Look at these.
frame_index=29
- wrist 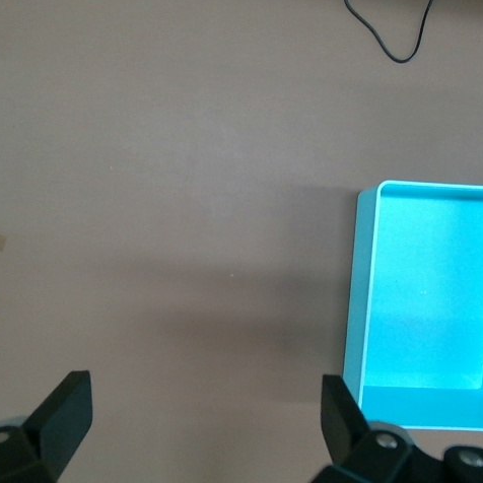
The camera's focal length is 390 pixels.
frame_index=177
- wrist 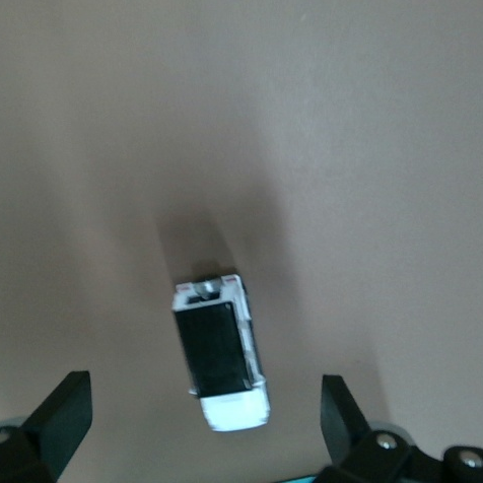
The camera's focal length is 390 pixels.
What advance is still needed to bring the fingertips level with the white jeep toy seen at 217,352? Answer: 10.3 cm
